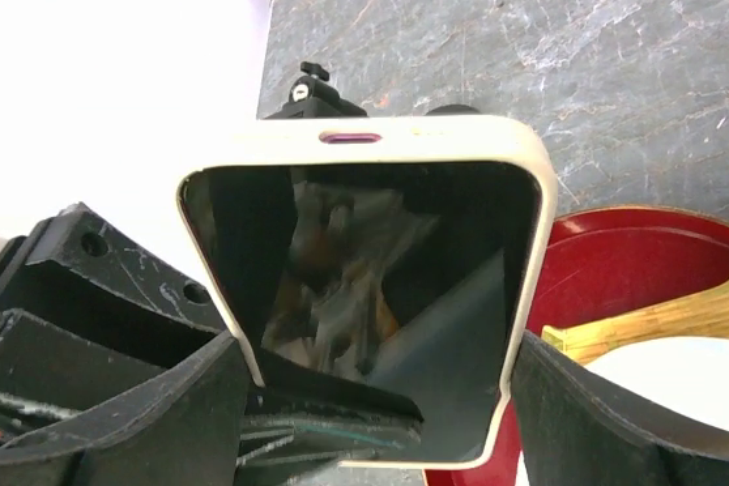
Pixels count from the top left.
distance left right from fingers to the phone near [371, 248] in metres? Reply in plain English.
For the fingers to line up with the phone near [371, 248], the hand should shift 0.002 m to the left.
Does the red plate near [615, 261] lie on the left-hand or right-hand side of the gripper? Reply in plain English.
With the gripper as reference, the red plate near [615, 261] sits to the right.
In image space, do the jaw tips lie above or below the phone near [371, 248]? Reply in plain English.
The jaw tips appear below the phone near [371, 248] in the photo.
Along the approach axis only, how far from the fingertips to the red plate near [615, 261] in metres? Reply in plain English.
Only counting the approach direction, the red plate near [615, 261] is forward of the fingertip plane by 0.154 m.
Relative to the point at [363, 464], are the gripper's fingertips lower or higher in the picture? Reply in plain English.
The gripper's fingertips are higher in the picture.
